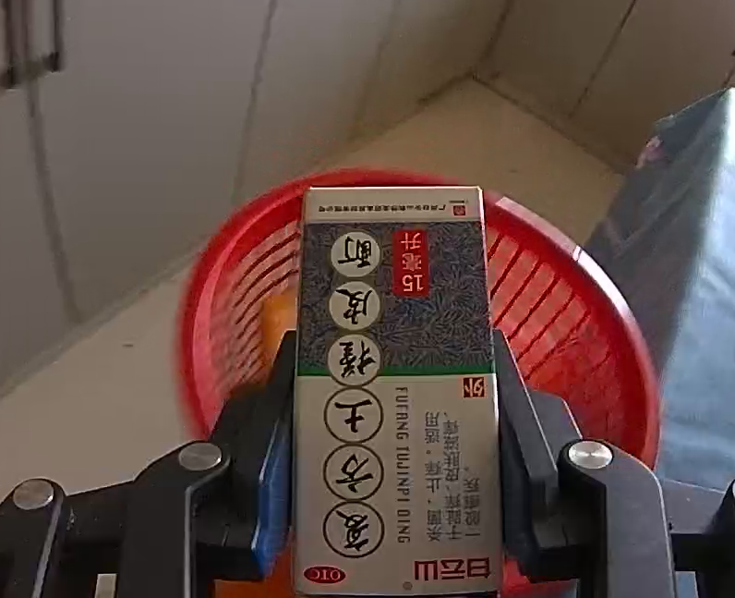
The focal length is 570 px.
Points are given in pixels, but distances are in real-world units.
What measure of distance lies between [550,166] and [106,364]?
52.78 inches

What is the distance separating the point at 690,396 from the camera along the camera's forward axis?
0.814 feet

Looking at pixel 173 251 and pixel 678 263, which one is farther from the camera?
pixel 173 251

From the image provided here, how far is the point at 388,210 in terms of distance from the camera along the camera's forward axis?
105 millimetres

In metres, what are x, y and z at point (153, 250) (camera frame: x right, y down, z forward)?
(-0.371, -0.074, 0.937)

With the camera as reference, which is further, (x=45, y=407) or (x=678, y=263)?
(x=45, y=407)

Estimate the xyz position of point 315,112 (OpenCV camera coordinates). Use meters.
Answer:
(-0.107, -0.371, 1.091)

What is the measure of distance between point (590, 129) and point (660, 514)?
1.856 m

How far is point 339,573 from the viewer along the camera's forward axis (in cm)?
8.6

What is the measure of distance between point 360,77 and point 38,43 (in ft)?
2.578

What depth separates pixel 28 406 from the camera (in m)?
0.818

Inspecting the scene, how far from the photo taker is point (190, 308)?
0.206m

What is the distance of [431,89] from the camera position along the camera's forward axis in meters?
1.564

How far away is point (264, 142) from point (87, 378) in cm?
53.2

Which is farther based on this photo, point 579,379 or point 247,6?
point 247,6

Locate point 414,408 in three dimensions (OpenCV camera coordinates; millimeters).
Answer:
(8, 18, 93)

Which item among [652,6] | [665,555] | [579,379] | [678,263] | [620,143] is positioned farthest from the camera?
[620,143]

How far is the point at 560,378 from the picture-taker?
28.9 cm

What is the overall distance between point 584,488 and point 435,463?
0.082 feet

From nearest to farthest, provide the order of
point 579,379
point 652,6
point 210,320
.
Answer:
point 210,320
point 579,379
point 652,6

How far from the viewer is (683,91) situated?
143.2 cm

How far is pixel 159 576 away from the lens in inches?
2.40

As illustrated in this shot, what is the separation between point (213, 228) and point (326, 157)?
35.9cm
